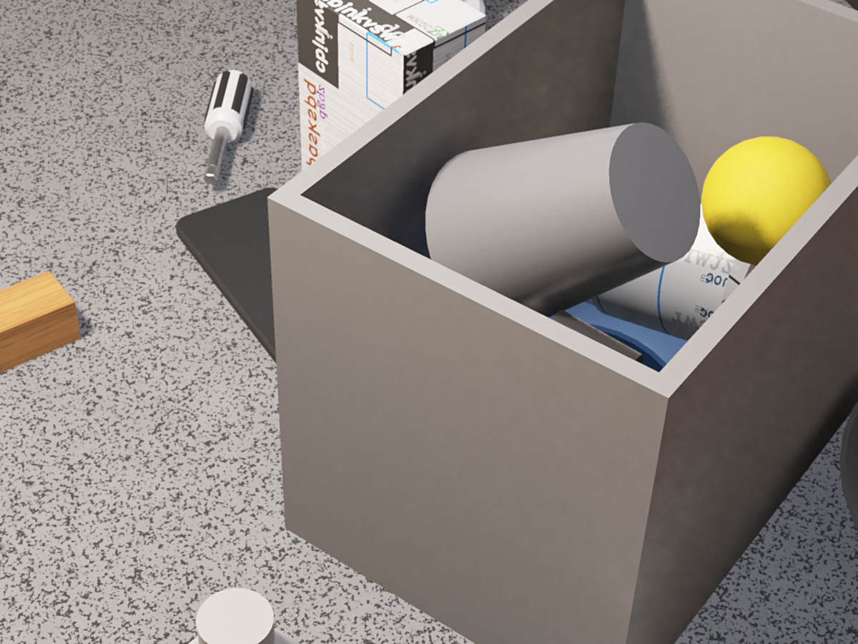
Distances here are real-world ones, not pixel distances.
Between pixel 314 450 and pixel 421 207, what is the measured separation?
131mm

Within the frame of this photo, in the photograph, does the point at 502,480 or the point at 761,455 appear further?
the point at 761,455

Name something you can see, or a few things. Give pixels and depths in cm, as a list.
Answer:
- screwdriver (226,116): 108.8 cm
- cup (565,214): 72.6 cm

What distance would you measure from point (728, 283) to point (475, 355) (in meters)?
0.215

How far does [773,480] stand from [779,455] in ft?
0.064

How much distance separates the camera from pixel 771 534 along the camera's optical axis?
867mm

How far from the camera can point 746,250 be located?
2.663 feet

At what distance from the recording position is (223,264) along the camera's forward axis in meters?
1.003

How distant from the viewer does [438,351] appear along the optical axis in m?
0.699

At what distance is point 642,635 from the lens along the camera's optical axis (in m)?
0.753

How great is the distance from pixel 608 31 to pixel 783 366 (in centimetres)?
24.4

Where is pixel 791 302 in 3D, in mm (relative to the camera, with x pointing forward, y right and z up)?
(719, 158, 9)

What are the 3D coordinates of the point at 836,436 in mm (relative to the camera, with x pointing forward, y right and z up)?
(920, 228, -64)

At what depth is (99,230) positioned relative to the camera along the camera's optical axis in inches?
40.80

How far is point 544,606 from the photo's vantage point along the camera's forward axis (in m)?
0.756

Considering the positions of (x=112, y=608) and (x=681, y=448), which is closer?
(x=681, y=448)

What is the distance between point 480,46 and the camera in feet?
2.637

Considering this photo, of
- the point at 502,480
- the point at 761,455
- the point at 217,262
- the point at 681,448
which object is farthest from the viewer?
the point at 217,262
